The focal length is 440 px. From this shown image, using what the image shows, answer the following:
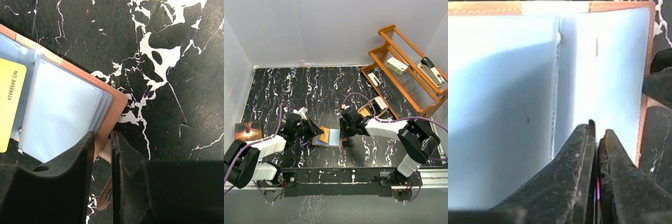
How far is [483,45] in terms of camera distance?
14.5 centimetres

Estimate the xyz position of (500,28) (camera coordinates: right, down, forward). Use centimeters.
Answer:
(-2.0, -2.8, 14.9)

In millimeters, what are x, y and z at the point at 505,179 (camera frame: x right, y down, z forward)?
(-20, 25, 170)

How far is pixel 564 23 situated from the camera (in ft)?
0.586

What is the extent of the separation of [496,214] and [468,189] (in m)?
0.123

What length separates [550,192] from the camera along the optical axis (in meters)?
0.094

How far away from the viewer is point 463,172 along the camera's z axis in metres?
0.151

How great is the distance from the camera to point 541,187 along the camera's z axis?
0.316 feet

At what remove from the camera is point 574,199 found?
3.54 inches

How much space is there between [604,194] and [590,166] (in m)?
0.020

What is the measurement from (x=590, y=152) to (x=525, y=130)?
5.3 centimetres

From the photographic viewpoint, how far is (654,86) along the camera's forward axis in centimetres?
22.6

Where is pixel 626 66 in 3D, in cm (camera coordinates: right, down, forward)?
(3.4, -2.3, 21.7)

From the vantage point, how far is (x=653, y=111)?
269 mm

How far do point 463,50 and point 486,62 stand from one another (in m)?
0.011

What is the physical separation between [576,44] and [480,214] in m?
0.152

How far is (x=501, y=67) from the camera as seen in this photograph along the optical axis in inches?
6.09
